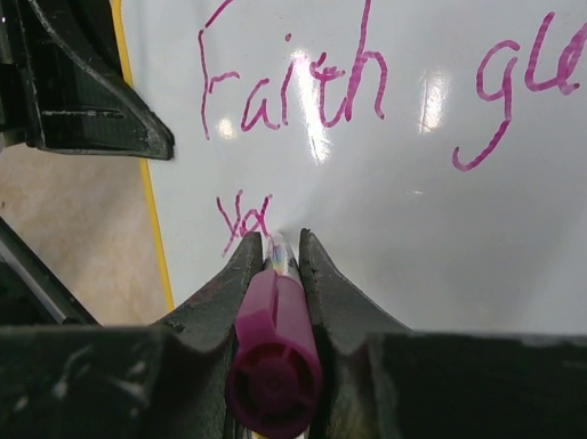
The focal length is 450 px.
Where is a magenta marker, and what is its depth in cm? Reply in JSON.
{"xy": [275, 379], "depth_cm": 7.0}
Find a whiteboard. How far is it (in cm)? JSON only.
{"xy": [419, 84], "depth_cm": 16.4}
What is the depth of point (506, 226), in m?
0.160
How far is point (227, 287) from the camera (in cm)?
9.9
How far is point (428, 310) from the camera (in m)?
0.186
